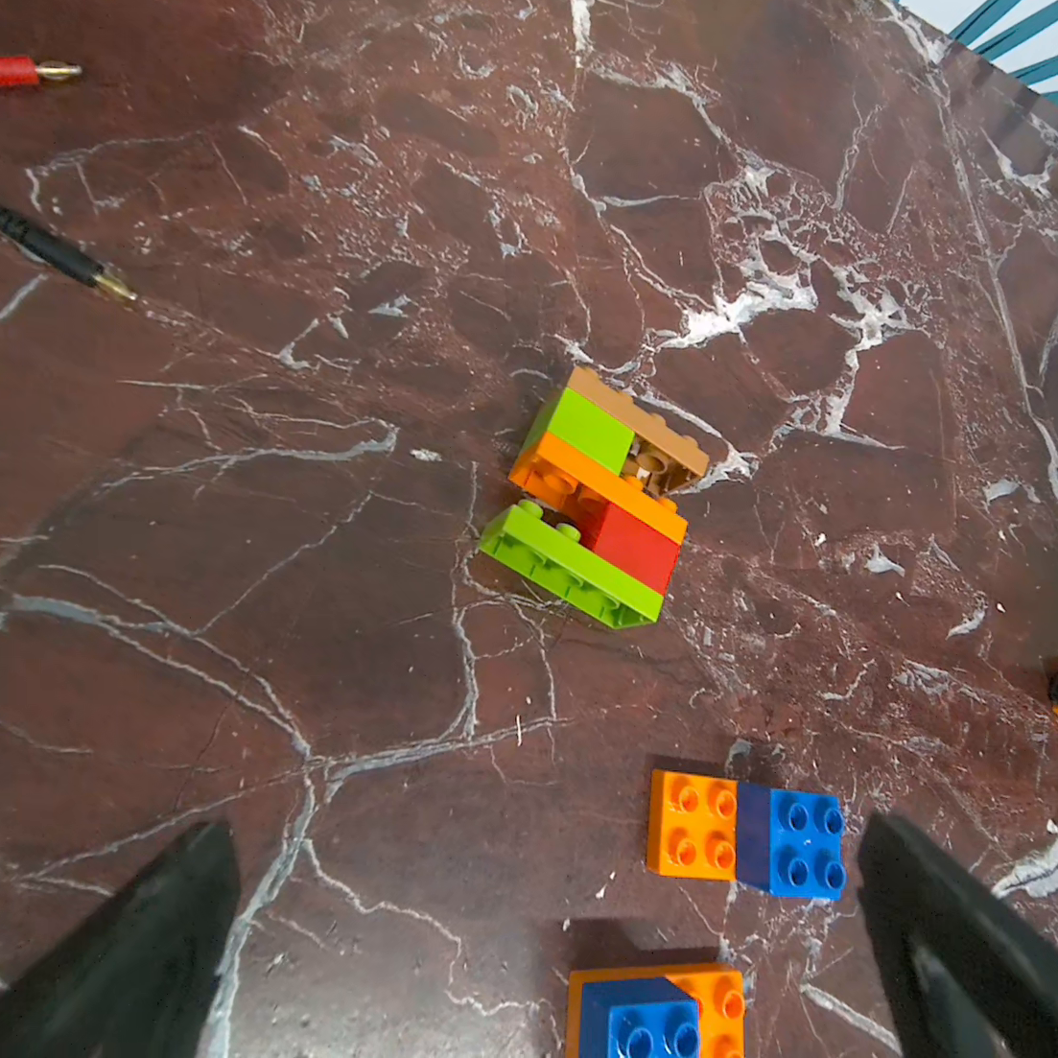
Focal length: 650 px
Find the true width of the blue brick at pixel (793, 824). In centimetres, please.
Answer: Approximately 3.8cm.
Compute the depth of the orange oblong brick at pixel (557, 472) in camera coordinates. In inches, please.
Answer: Approximately 9.4in.
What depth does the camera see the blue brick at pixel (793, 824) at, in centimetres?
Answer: 22.9cm.
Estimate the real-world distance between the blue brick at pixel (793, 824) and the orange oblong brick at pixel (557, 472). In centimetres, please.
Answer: Estimated: 14.4cm.
